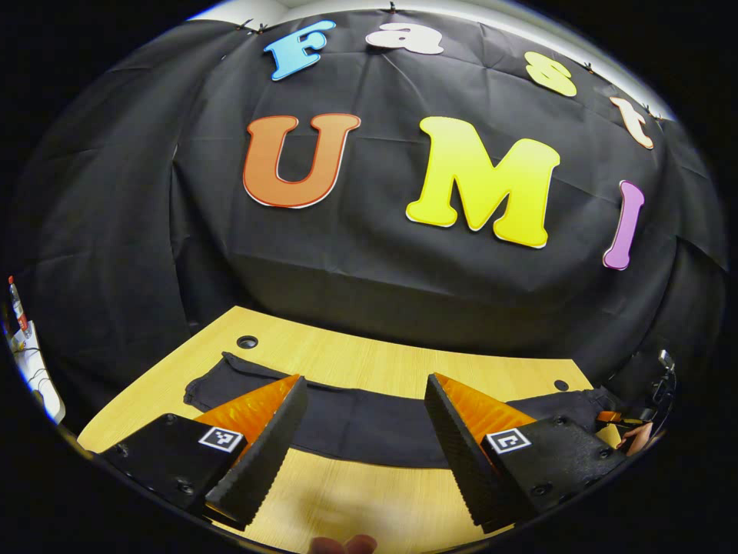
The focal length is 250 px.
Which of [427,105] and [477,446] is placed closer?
[477,446]

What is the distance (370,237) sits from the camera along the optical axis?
57.6 centimetres

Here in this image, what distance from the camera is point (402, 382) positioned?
50.2 cm

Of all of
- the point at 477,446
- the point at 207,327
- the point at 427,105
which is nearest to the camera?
the point at 477,446

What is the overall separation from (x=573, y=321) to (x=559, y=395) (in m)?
0.290

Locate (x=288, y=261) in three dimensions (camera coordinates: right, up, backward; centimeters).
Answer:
(-21.3, 4.5, -62.6)

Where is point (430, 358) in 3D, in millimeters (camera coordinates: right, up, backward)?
(161, -243, -604)

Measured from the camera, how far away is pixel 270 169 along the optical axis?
22.72 inches

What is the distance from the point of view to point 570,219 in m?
0.494

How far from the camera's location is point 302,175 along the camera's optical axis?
0.574 meters

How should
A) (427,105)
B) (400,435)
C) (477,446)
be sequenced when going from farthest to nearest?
(427,105)
(400,435)
(477,446)

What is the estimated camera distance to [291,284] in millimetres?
646

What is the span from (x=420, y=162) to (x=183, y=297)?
3.006 feet

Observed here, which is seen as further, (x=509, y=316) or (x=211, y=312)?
(x=211, y=312)

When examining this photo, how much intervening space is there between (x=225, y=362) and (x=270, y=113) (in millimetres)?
760

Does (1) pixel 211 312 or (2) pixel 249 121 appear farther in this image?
(1) pixel 211 312

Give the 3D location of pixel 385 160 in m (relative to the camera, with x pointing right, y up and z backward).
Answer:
(0.038, 0.316, -0.528)

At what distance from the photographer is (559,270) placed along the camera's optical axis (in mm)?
535

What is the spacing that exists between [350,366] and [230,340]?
315 mm

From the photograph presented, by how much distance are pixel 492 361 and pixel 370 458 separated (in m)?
0.487

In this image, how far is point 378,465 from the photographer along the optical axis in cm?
27.1

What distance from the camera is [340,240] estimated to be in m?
0.594

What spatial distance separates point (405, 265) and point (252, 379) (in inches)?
17.74
